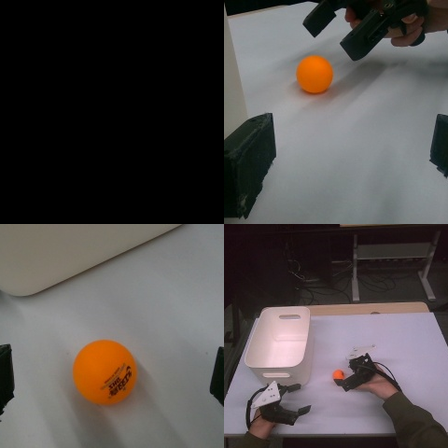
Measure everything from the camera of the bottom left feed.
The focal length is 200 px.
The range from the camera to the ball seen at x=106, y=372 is 11 centimetres.
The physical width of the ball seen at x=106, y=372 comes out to 4 centimetres.
